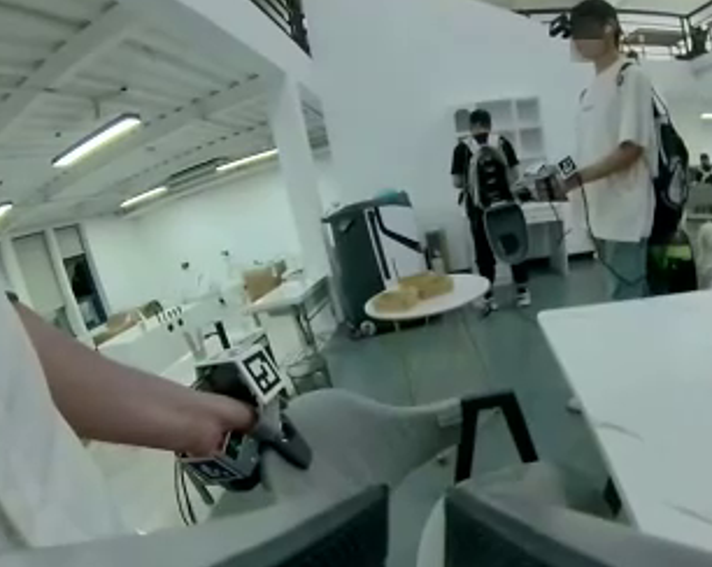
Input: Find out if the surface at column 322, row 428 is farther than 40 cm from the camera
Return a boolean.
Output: true
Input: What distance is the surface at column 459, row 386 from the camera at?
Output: 180 cm
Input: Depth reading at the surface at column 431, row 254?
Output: 330 cm
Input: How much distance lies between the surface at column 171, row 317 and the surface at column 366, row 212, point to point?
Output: 318 cm
